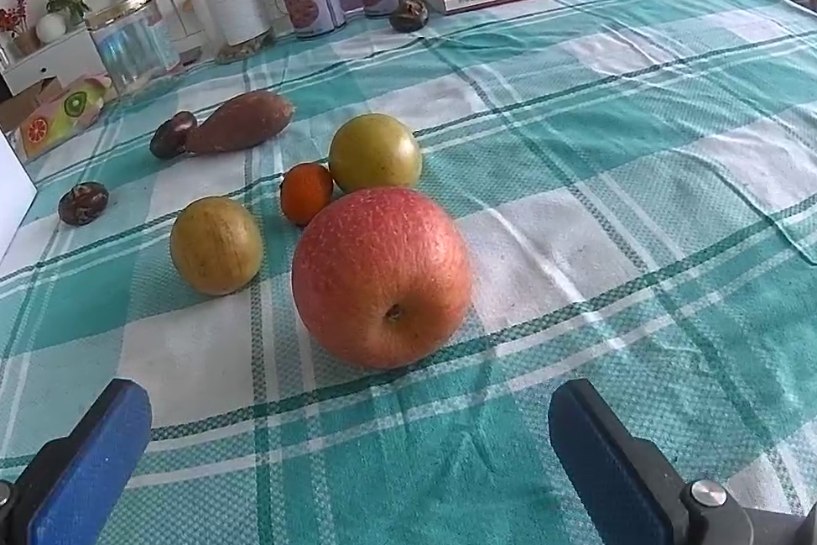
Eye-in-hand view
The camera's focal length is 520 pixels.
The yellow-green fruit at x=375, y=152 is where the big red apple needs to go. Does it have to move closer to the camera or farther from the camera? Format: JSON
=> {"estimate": "farther"}
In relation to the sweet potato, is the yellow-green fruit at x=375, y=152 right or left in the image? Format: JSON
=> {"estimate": "right"}
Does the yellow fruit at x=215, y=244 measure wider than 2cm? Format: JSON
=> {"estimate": true}
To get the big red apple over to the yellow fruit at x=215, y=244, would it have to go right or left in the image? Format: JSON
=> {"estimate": "left"}
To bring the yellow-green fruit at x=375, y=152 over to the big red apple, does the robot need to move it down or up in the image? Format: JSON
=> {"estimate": "down"}
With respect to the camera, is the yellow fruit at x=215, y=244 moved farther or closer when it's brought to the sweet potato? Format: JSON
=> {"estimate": "farther"}
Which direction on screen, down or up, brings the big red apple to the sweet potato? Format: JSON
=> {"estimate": "up"}
